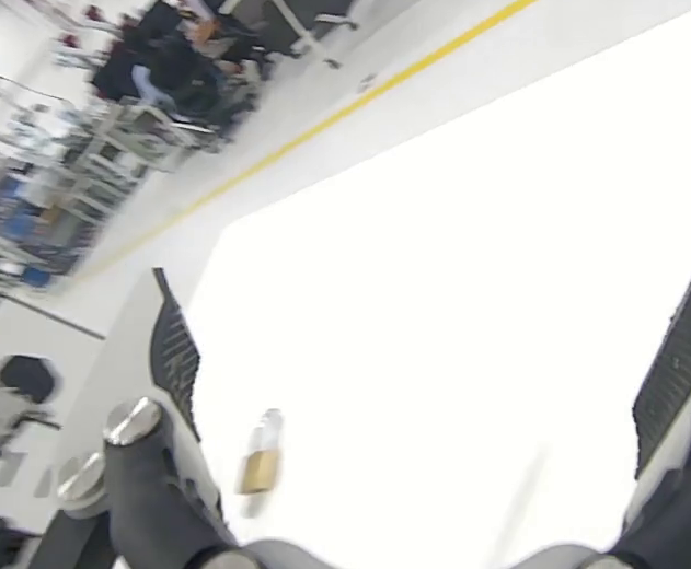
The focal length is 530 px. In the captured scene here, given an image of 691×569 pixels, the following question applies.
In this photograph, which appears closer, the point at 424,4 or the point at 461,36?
the point at 461,36

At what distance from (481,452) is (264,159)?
11.201ft

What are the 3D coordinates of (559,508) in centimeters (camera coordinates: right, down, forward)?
(11.1, 11.6, 26.8)

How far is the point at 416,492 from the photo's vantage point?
34.8 centimetres

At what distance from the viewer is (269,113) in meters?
3.997

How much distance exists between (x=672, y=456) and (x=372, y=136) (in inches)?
95.08

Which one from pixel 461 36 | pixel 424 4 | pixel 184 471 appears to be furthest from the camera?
pixel 424 4

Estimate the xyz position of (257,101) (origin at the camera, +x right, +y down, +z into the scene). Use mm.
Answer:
(-735, -1594, 4488)

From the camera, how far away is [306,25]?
10.574ft

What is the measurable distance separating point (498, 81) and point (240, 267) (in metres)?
1.394

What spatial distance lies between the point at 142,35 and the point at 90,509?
468.3 cm

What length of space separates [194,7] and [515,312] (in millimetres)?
4200

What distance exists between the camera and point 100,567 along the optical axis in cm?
8.2

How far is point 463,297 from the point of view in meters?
0.391

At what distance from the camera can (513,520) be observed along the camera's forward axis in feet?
0.937

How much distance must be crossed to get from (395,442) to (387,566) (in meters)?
0.078

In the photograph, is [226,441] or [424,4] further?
[424,4]

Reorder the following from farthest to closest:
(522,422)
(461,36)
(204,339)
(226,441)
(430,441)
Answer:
(461,36), (204,339), (226,441), (430,441), (522,422)

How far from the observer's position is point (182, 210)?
4.597 meters

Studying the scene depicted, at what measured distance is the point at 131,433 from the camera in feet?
0.273

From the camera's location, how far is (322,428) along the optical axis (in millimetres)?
459

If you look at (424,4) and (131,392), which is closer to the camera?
(131,392)

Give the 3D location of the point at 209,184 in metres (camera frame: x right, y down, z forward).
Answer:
(-1.079, -0.828, 4.324)
